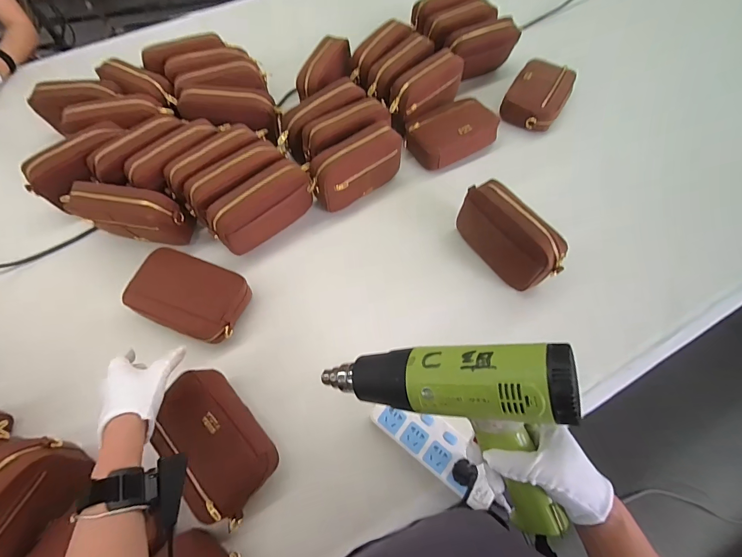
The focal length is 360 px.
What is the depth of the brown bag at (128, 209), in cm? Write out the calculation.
Edges: (61, 200), (196, 224)
True size ≈ 25.4 cm
Size in pixels = √((196 - 61)² + (224 - 200)²) = 137 px
Distance from the camera = focal length · true size / size in pixels = 360 · 25.4 / 137 = 66.7 cm
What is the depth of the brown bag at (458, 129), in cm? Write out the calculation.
Edges: (411, 154), (494, 112)
True size ≈ 20.4 cm
Size in pixels = √((494 - 411)² + (154 - 112)²) = 93 px
Distance from the camera = focal length · true size / size in pixels = 360 · 20.4 / 93 = 79.0 cm
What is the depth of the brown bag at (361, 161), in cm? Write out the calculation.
Edges: (313, 190), (402, 142)
True size ≈ 19.9 cm
Size in pixels = √((402 - 313)² + (190 - 142)²) = 101 px
Distance from the camera = focal length · true size / size in pixels = 360 · 19.9 / 101 = 70.9 cm
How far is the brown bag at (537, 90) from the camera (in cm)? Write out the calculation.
Edges: (553, 63), (521, 128)
True size ≈ 17.0 cm
Size in pixels = √((553 - 521)² + (128 - 63)²) = 72 px
Distance from the camera = focal length · true size / size in pixels = 360 · 17.0 / 72 = 85.0 cm
